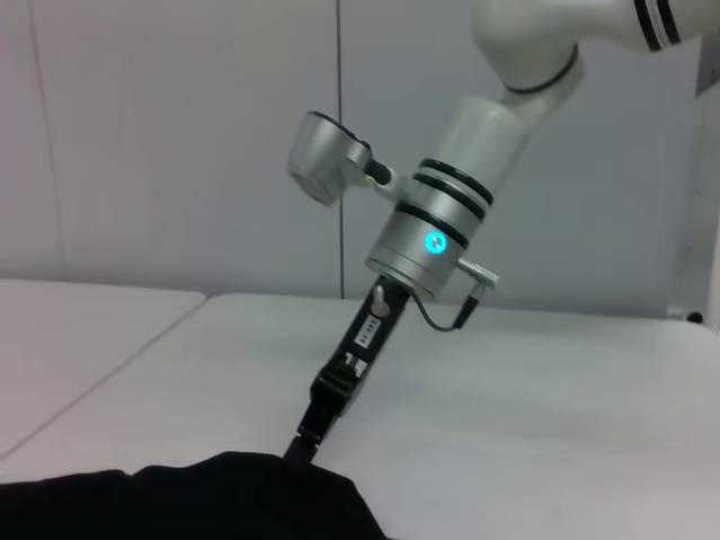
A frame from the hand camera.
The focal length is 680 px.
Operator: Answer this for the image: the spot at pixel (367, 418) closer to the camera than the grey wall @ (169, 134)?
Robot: Yes.
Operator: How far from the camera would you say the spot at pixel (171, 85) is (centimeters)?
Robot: 75.6 cm, roughly.
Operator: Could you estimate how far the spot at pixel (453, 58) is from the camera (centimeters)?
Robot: About 69.6 cm from the camera.
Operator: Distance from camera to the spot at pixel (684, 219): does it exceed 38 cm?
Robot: Yes.
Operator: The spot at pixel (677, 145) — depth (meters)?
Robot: Close to 0.689 m.
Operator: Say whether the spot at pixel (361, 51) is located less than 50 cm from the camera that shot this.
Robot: No.
